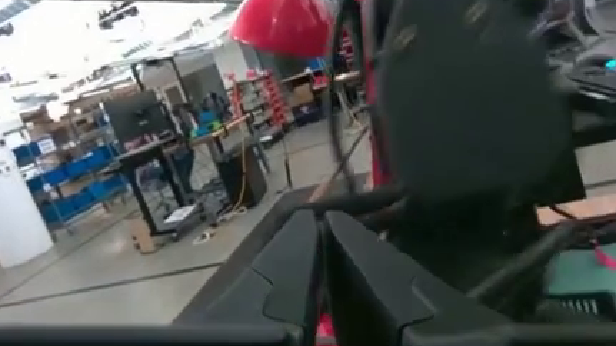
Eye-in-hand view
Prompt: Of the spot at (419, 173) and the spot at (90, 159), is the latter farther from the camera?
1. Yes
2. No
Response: 1

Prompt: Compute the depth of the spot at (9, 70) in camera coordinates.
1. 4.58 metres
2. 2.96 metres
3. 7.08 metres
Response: 1

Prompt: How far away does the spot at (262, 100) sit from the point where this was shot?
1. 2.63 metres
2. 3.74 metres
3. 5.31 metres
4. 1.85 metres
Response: 3

